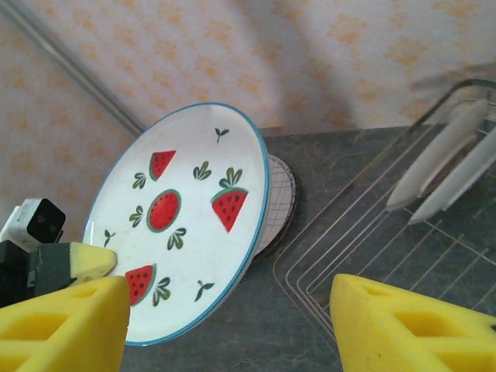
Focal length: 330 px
(1) Which half, bottom or top, does the smaller white plate @ (480, 159) occupy after the frame is given a three-quarter turn anticlockwise?
Solution: bottom
(2) Suppose a fan blew on the smaller white plate @ (480, 159) from the side that faces away from the centre of the picture. Which way would it get pushed, left or right?
Solution: left
